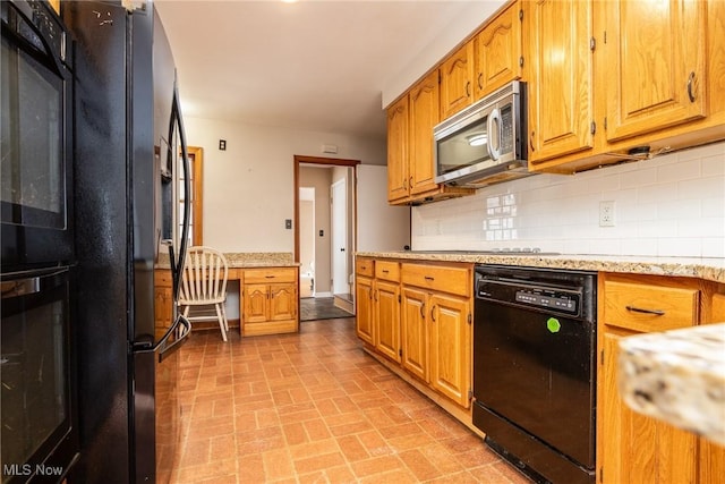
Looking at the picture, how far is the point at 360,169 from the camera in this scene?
4664 mm

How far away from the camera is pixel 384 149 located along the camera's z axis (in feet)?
16.8

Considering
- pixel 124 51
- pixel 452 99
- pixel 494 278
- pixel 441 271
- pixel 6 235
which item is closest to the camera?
pixel 6 235

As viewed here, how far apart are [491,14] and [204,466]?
272cm

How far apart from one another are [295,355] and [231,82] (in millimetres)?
2514

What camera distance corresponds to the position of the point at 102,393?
1.13 metres

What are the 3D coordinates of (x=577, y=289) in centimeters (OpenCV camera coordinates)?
(75, 17, 129)

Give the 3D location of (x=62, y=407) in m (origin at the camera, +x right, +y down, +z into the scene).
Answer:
(-0.83, 0.46, 1.03)

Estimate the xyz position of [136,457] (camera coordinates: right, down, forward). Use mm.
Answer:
(-710, 676, 1163)

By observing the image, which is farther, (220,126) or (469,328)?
(220,126)

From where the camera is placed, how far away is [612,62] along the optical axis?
58.9 inches

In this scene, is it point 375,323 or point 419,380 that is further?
point 375,323

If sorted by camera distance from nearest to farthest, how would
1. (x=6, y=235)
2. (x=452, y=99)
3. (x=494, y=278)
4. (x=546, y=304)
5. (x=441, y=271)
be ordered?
(x=6, y=235) → (x=546, y=304) → (x=494, y=278) → (x=441, y=271) → (x=452, y=99)

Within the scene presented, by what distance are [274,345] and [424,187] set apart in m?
2.06

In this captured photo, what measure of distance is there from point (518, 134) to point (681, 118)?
0.72 metres

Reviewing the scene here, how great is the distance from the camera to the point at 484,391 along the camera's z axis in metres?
1.74

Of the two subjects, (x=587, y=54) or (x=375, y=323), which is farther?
(x=375, y=323)

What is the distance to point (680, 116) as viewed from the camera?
128 cm

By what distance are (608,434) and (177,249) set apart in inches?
68.8

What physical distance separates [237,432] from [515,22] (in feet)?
8.47

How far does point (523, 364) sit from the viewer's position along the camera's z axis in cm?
150

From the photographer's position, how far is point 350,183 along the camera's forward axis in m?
5.64

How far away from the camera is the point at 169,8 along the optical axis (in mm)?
2307
